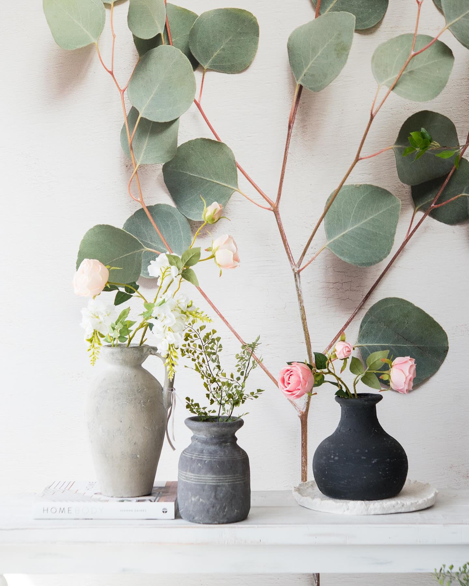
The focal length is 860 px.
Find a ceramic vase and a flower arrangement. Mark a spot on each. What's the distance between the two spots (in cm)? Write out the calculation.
Ceramic vase: at (126, 421), depth ~ 161.1 cm
Flower arrangement: at (364, 374), depth ~ 166.9 cm
Gap in the image plane ~ 46.2 cm
Depth gap = 166.9 - 161.1 = 5.8 cm
Total distance = sqrt(gap in the image plane**2 + depth gap**2) = sqrt(46.2**2 + 5.8**2) = 46.6 cm
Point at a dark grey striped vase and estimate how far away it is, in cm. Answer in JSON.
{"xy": [214, 474], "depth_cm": 155.3}
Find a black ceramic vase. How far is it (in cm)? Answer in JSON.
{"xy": [359, 454], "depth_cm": 160.5}
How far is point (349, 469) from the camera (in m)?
1.603
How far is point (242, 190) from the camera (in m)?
1.902
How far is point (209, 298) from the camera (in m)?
1.895
